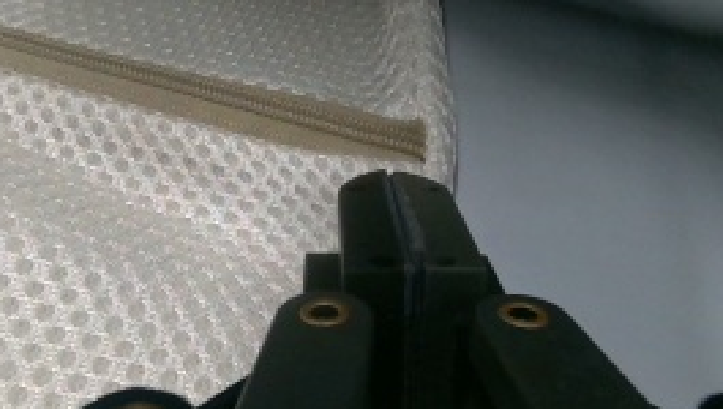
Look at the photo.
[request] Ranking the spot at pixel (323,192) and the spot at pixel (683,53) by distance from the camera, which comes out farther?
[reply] the spot at pixel (683,53)
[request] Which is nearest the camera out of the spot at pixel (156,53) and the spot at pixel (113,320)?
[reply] the spot at pixel (113,320)
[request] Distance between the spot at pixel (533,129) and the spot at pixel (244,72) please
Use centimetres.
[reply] 6 cm
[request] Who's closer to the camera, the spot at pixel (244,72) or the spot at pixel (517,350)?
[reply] the spot at pixel (517,350)
